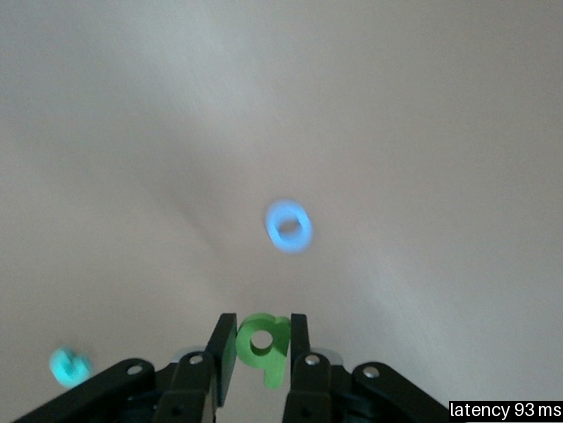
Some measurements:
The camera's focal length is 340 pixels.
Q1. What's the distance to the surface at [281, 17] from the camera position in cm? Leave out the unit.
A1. 24.4

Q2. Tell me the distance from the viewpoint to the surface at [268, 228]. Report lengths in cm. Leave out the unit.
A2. 26.1

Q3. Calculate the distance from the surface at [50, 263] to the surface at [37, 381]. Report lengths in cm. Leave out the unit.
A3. 9.6

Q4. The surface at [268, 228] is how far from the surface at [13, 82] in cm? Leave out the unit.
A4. 21.0

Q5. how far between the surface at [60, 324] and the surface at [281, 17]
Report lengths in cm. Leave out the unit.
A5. 28.6

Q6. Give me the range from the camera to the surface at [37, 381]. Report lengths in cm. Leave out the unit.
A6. 26.7

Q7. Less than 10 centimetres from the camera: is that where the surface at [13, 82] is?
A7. no

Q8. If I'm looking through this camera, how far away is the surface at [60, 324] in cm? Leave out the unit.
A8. 26.3

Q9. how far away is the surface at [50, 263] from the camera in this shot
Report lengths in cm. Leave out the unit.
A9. 25.7

